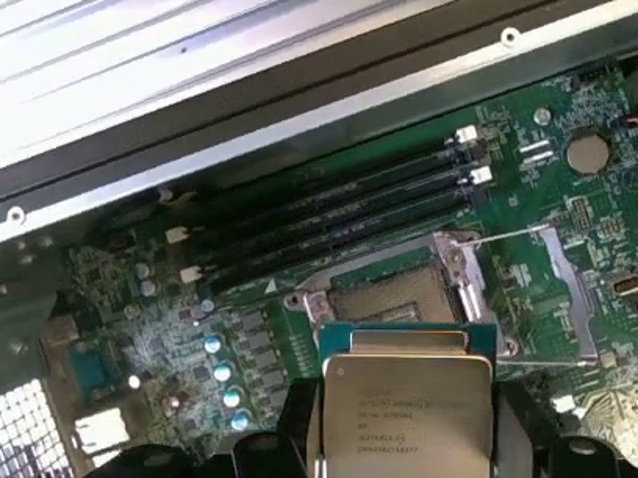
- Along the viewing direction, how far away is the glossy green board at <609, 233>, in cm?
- 29 cm
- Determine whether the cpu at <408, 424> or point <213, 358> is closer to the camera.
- the cpu at <408, 424>
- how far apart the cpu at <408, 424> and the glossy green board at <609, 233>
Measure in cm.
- 20 cm
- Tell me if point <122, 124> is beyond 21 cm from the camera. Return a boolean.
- false
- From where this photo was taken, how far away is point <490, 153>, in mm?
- 297 mm
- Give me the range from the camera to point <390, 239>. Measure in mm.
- 304 mm
